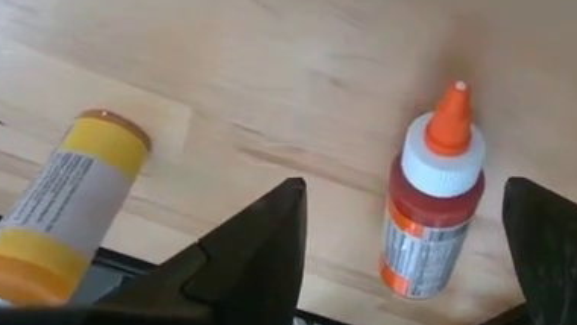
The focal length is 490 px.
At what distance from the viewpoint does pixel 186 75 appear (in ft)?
0.62

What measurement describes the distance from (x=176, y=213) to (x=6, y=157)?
0.09 meters

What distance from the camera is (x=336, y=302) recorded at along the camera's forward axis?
1.092 ft

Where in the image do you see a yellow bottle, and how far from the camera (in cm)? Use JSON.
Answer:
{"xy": [49, 211], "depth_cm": 20.1}

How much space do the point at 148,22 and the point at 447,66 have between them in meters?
0.10

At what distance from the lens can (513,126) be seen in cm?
16.2

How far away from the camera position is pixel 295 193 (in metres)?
0.10

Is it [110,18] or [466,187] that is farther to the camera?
[110,18]

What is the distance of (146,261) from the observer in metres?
0.36

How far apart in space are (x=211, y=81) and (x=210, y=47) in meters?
0.02

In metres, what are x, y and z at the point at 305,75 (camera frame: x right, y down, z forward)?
(0.006, -0.031, 0.171)

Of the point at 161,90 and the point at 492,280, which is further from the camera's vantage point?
the point at 492,280

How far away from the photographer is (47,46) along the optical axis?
0.20m

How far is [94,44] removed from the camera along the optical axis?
0.19 meters

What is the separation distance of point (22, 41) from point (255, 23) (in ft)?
0.33

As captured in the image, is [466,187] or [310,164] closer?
[466,187]

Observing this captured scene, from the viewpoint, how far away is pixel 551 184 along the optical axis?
0.18m

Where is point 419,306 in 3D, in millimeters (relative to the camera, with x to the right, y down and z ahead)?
(82, 89, 302)
